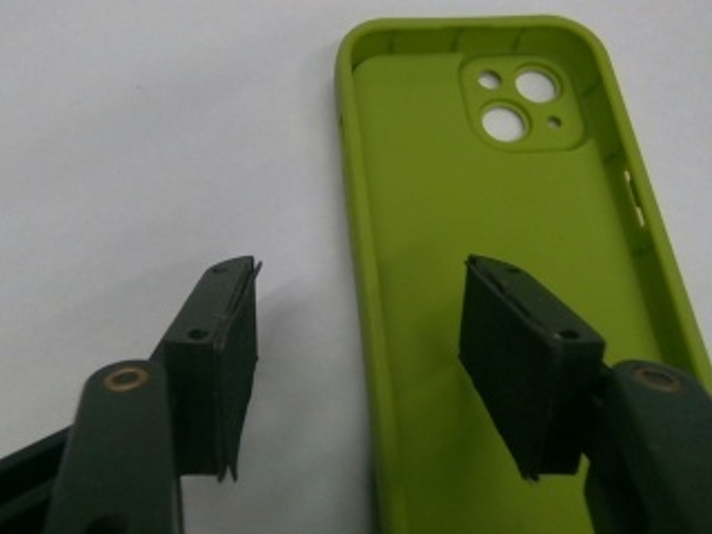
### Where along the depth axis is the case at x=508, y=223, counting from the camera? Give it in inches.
about 5.2 inches

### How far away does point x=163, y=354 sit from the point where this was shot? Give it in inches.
about 2.6 inches

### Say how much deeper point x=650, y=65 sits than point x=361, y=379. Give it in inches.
about 1.7 inches

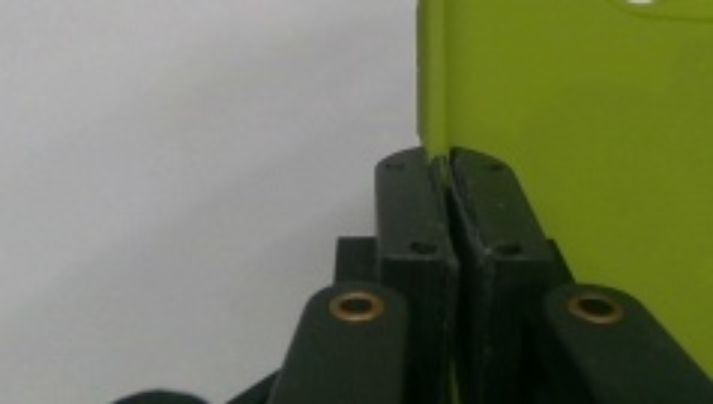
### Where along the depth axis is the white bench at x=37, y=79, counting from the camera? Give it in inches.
about 8.8 inches

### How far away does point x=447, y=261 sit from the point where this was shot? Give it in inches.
about 3.0 inches

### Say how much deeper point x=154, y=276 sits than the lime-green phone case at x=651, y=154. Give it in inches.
about 3.3 inches

